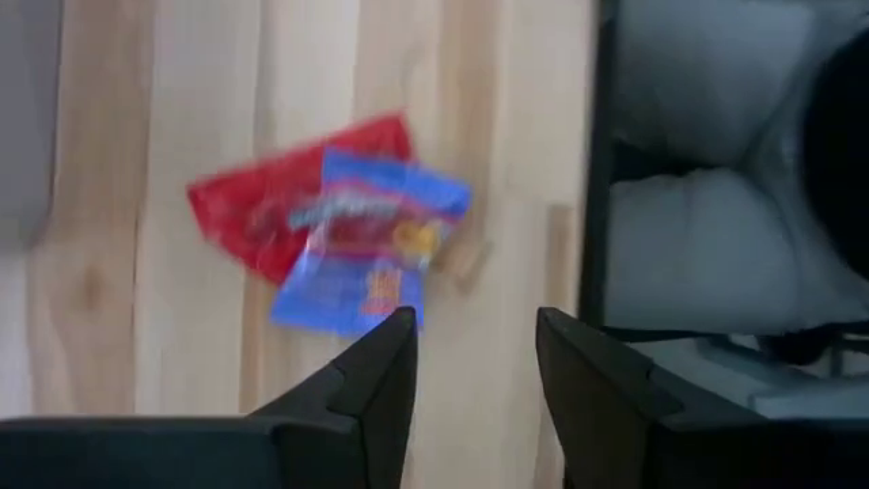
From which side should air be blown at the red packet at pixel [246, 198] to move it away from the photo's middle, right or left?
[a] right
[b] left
[a] right
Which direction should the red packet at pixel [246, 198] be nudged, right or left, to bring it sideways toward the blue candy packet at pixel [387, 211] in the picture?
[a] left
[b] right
[b] right
